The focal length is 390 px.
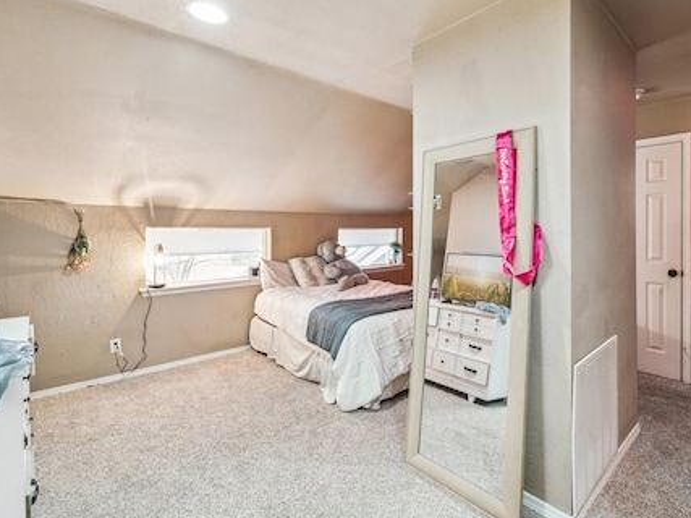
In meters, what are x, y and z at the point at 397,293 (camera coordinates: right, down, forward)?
(0.57, 0.35, 4.02)

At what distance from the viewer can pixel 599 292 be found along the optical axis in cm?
178

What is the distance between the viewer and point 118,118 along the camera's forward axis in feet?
10.2

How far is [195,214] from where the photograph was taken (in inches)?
170

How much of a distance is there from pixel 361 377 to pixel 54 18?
2.88 m

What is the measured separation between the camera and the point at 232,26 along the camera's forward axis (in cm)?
235

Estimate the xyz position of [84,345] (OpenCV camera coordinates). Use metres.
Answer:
(-2.18, 0.72, 3.86)

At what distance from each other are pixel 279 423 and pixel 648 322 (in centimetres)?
315

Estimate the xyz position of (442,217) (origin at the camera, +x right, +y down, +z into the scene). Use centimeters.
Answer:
(55, -23, 209)

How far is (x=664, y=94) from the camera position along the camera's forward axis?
271cm

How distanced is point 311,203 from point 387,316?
216 cm

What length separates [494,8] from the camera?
1.78 m

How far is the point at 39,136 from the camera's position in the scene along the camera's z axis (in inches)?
122

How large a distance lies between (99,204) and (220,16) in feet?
7.75

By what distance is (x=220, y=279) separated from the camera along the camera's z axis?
15.1 feet

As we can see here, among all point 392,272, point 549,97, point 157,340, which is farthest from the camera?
point 392,272

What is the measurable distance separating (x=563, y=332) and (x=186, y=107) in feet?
9.96

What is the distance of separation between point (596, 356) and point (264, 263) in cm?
357

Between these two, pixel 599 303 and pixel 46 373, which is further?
pixel 46 373

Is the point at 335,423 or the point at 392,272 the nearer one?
the point at 335,423

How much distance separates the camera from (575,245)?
159 centimetres

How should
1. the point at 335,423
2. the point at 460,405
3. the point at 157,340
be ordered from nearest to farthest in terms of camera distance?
the point at 460,405, the point at 335,423, the point at 157,340

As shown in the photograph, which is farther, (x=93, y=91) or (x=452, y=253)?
(x=93, y=91)
